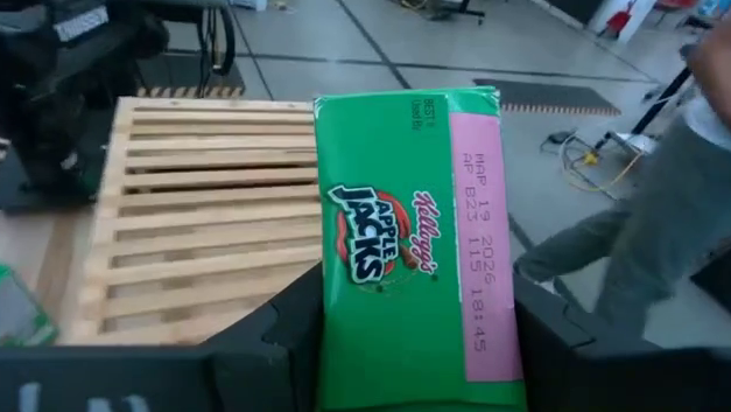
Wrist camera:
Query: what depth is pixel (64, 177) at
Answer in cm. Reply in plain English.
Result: The distance from the camera to pixel (64, 177) is 50.7 cm.
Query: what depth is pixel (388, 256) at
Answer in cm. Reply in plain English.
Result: The distance from the camera to pixel (388, 256) is 7.8 cm.
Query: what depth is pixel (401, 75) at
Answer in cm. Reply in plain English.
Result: The distance from the camera to pixel (401, 75) is 279.3 cm.
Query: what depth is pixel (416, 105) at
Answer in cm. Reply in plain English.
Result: The distance from the camera to pixel (416, 105) is 8.5 cm.
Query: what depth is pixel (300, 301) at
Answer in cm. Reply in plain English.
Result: The distance from the camera to pixel (300, 301) is 7.6 cm.
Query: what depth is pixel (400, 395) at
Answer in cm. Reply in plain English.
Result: The distance from the camera to pixel (400, 395) is 7.3 cm.
